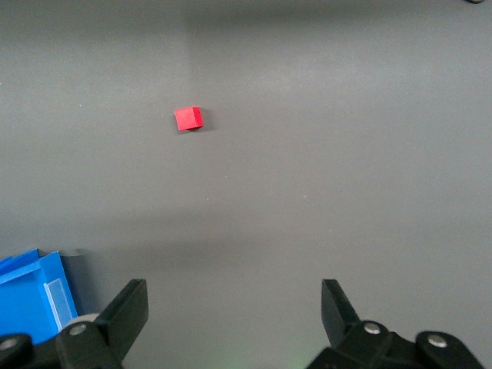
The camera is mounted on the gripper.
Does the red cube measure less than 2.4 cm from side to side?
no

Work out how far the red cube is from the camera's viewpoint. Use centimetres.
~51.6 cm

So how far away from us is the blue bin in this picture, in centimetres?
~58.7 cm

